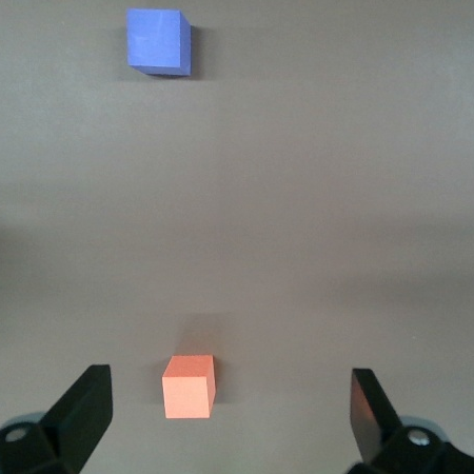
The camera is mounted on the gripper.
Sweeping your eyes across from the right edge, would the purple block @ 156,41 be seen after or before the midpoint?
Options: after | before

after

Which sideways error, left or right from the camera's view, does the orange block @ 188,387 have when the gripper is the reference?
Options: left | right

left

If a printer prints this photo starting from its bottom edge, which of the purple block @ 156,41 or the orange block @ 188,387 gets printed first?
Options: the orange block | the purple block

the orange block

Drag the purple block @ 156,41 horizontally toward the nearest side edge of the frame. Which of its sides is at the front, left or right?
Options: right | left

left

